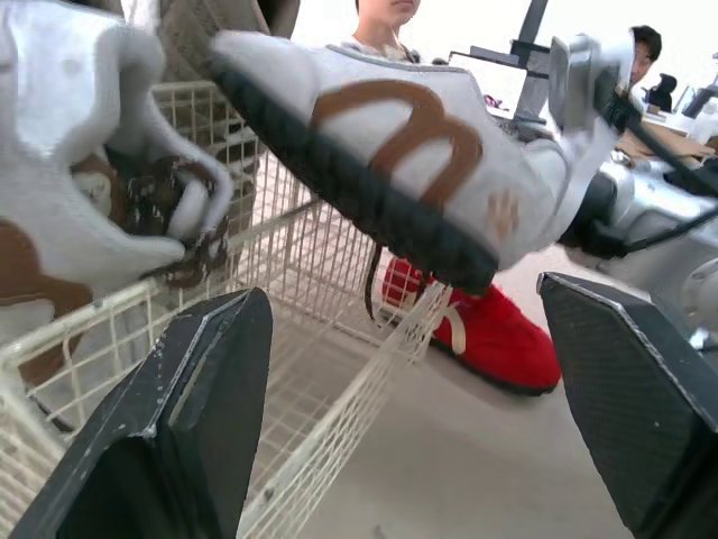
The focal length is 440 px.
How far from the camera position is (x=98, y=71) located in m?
0.11

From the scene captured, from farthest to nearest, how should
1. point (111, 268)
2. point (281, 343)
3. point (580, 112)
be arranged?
point (281, 343)
point (580, 112)
point (111, 268)

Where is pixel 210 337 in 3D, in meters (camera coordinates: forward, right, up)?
(0.069, -0.024, -0.011)

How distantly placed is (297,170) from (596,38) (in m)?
0.15

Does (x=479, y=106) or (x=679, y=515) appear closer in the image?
(x=679, y=515)

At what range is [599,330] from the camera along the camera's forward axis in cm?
7.7

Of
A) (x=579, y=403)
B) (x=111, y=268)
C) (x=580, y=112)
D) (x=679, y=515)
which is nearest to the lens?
(x=679, y=515)

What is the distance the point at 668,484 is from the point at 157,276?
0.449 feet

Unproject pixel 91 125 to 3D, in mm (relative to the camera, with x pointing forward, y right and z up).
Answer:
(112, -70, 37)

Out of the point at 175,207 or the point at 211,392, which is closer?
the point at 211,392

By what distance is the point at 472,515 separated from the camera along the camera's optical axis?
0.810 ft

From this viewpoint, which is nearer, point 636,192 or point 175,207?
point 175,207

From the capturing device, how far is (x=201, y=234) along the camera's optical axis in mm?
145

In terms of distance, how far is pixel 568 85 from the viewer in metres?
0.20

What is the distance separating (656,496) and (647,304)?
0.03 meters

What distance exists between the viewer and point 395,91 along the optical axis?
0.497 feet

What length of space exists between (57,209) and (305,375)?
0.23 meters

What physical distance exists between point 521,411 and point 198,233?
277mm

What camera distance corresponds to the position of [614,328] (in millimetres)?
72

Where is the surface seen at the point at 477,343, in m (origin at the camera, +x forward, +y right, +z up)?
(0.350, 0.089, -0.059)

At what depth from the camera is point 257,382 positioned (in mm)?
87

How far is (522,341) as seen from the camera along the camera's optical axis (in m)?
0.34

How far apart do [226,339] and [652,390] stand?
0.210 feet
